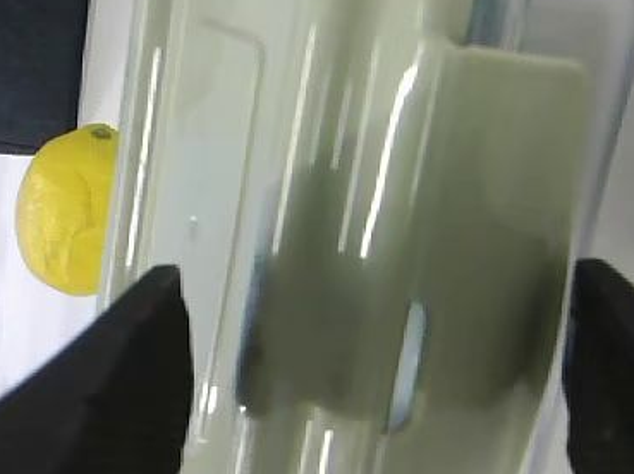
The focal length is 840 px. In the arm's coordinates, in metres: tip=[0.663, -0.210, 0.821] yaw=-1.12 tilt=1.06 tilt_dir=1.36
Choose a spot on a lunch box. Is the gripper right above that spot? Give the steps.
Lunch box: pixel (342, 105)
Spot straight below the gripper: (372, 320)
Gap right in the image ≈ 0.009 m, after correcting for the viewing angle (in raw pixels, the point is left of the landing spot)
Gap up in the image ≈ 0.029 m
Image right, in the arm's axes = (cos(yaw), sin(yaw)) = (cos(-1.12), sin(-1.12)) = (0.436, -0.900)
Image up, in the arm's axes = (-sin(yaw), cos(yaw)) = (0.900, 0.436)
Move = gap right × image right + gap up × image up = 0.009 × (0.436, -0.900) + 0.029 × (0.900, 0.436) = (0.030, 0.005) m
Target = tip + move = (0.663, -0.210) + (0.030, 0.005) = (0.693, -0.205) m
Length of the move = √(0.030² + 0.005²) = 0.030 m
Lined up (within 0.02 m)? 0.030 ≥ 0.02, so no
